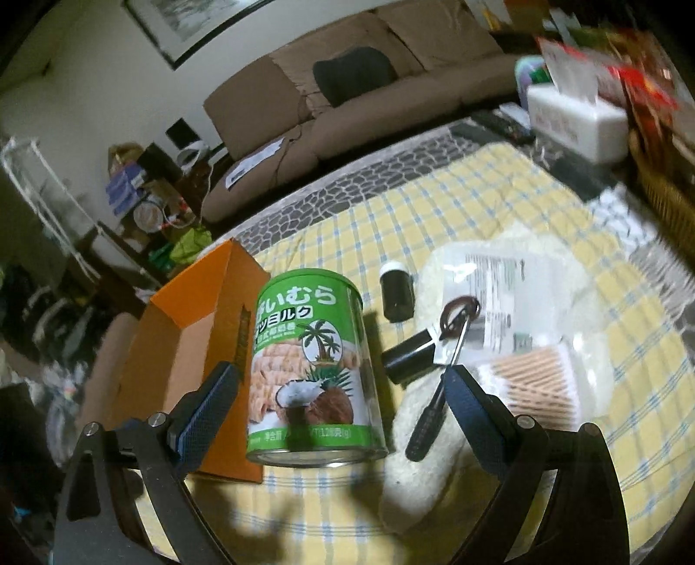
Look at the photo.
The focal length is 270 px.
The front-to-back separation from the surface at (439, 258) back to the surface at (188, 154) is 848 mm.
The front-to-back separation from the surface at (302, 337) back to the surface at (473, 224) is 106 mm.
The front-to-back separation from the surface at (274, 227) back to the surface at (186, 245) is 724 mm.
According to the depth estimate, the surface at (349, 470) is 182 mm from the camera.
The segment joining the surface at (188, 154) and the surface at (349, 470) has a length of 1470 mm.
